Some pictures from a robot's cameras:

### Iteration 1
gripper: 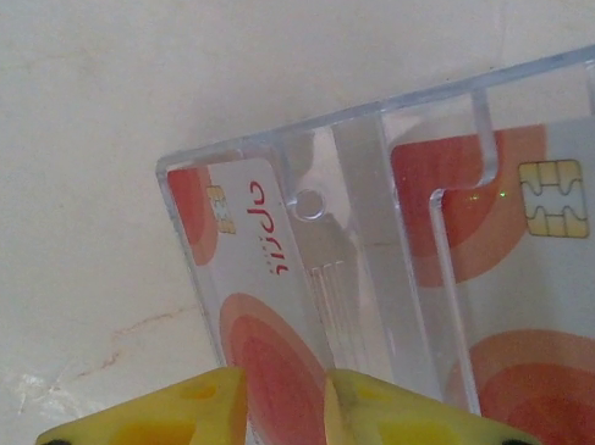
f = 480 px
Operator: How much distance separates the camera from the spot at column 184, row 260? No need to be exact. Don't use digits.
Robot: Thirteen centimetres
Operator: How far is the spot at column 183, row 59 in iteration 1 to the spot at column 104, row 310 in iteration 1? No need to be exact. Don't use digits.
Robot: Seven centimetres
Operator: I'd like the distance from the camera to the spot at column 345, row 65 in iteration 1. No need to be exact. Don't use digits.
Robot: Thirteen centimetres

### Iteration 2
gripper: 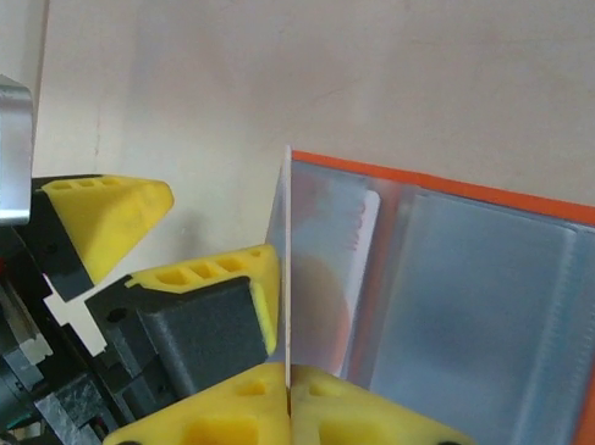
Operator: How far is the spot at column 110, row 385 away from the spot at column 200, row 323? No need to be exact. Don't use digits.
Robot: Three centimetres
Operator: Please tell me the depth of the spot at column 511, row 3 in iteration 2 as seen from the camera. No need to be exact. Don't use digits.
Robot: Fifteen centimetres
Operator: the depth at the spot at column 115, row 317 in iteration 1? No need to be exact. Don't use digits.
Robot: Fourteen centimetres
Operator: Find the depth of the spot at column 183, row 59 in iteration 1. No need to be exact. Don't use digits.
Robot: Thirteen centimetres
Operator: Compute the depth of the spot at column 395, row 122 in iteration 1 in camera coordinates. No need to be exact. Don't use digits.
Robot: Thirteen centimetres
